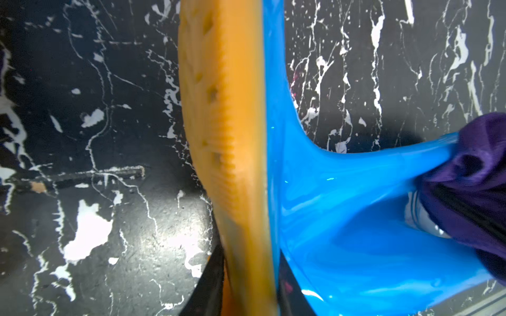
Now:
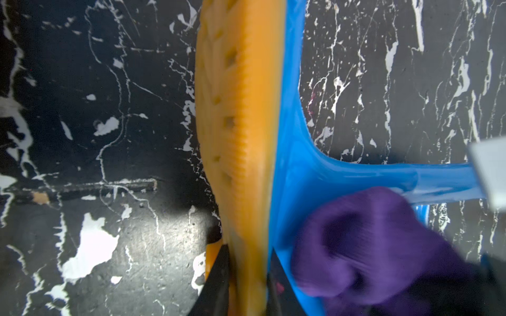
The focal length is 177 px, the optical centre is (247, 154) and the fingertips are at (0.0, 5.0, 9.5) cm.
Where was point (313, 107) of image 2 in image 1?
[296, 89]
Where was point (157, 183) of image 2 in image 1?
[145, 169]
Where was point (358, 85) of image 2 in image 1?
[343, 64]
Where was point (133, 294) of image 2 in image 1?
[130, 274]
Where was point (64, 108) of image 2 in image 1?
[52, 103]
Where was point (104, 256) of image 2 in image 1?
[100, 238]
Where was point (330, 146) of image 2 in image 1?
[316, 127]
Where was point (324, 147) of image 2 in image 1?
[310, 129]
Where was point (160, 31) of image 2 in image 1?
[136, 24]
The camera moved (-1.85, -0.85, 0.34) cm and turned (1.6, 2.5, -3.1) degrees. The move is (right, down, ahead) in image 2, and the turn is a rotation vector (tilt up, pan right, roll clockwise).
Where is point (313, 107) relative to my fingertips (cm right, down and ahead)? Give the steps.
In image 1: (296, 89)
Lens distortion: small
Without the rotation = (296, 89) rotated by (-1.6, -2.5, 3.1) degrees = (291, 98)
Shift in x = 291 - 313 = -22 px
Pixels from centre = 291 - 247 = 44 px
Depth = (focal length * move right - pixels from centre * move ahead) / shift = (177 * (-1.85) - 44 * 0.34) / (-22) = (-327.45 - 14.96) / (-22) = -342.41 / (-22) = 15.6 cm
Right of the camera ≈ 5.8 cm
Down from the camera ≈ -3.8 cm
From the fingertips = (right, down, depth) - fingertips = (5.8, -3.8, 15.6) - (0.0, 5.0, 9.5) = (5.8, -8.8, 6.1) cm
Between the fingers? no
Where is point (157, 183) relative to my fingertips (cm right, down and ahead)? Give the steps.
In image 1: (145, 169)
Lens distortion: small
Without the rotation = (145, 169) rotated by (-1.6, -2.5, 3.1) degrees = (133, 169)
Shift in x = 133 - 157 = -24 px
Pixels from centre = 133 - 247 = -114 px
Depth = (focal length * move right - pixels from centre * move ahead) / shift = (177 * (-1.85) - (-114) * 0.34) / (-24) = (-327.45 - (-38.76)) / (-24) = -288.69 / (-24) = 12.0 cm
Right of the camera ≈ -6.1 cm
Down from the camera ≈ 1.8 cm
From the fingertips = (right, down, depth) - fingertips = (-6.1, 1.8, 12.0) - (0.0, 5.0, 9.5) = (-6.1, -3.2, 2.5) cm
Between the fingers? no
